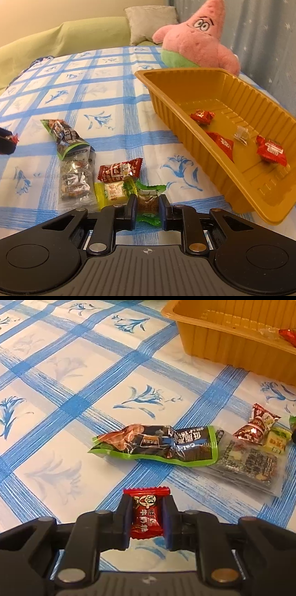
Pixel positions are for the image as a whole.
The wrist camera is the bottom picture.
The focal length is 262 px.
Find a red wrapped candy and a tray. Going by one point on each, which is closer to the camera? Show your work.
Red wrapped candy: at (144, 518), depth ≈ 14.2 cm
Tray: at (243, 358), depth ≈ 30.1 cm
Compare the depths: 14.2 < 30.1
Answer: red wrapped candy
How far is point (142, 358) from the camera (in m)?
0.333
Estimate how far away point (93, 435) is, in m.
0.261
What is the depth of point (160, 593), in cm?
5.3
